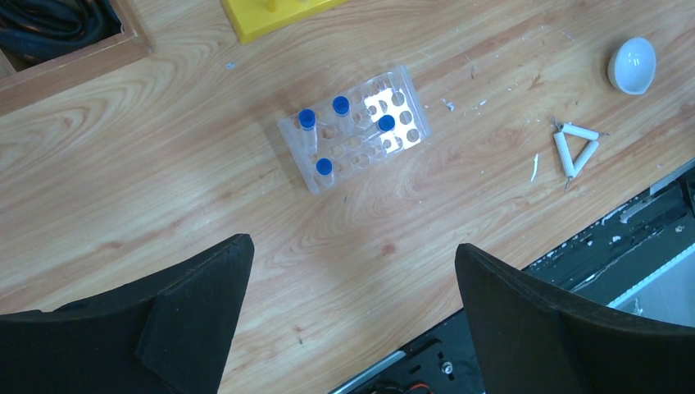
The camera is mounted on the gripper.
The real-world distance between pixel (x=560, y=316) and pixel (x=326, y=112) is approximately 29.7 centimeters.
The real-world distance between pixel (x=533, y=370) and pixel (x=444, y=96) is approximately 34.9 centimeters.
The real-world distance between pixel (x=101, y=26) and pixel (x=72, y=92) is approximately 8.4 centimeters.
